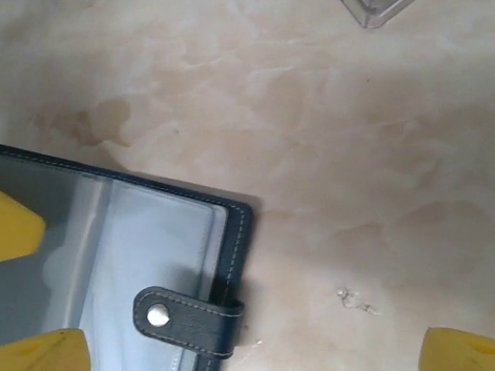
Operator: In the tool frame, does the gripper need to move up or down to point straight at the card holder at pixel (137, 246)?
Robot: down
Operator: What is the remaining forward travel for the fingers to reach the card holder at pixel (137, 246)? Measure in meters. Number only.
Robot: 0.096
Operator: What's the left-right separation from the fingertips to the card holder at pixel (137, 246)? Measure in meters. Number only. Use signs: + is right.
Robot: -0.054
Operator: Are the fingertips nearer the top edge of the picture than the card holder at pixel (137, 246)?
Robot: no
